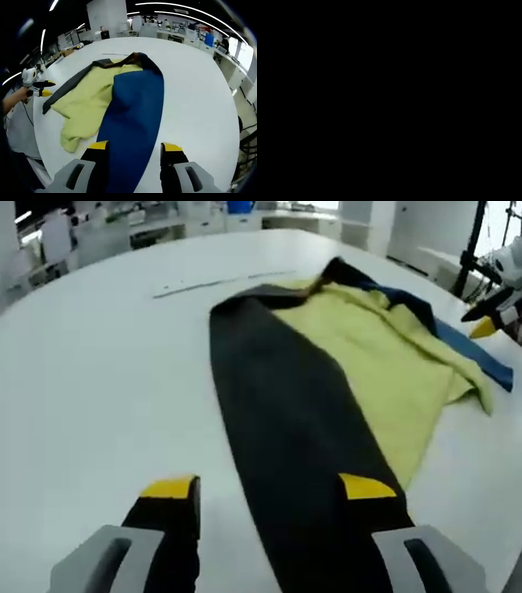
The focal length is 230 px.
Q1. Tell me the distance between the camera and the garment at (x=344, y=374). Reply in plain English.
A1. 21.4 centimeters.

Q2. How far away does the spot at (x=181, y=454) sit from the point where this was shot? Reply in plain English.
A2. It's about 15.8 centimeters away.

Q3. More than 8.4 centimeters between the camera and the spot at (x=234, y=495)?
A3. Yes.

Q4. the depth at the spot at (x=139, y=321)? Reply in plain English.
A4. I'd estimate 28.5 centimeters.

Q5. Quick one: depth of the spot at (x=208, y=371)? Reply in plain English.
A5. Roughly 21.7 centimeters from the viewpoint.

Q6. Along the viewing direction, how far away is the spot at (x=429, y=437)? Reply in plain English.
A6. Maybe 16.5 centimeters.

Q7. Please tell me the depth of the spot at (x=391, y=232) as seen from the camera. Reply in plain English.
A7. The spot at (x=391, y=232) sits about 341.4 centimeters away.

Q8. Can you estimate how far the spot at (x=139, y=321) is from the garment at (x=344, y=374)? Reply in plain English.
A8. Around 27.3 centimeters, point to point.

